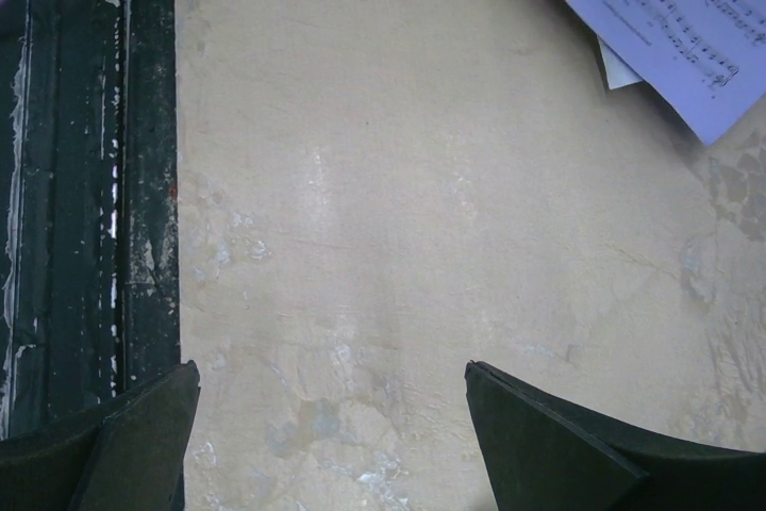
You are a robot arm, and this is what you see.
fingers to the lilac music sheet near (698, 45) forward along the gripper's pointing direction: 0.26 meters
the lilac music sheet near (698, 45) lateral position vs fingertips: right by 0.26 meters
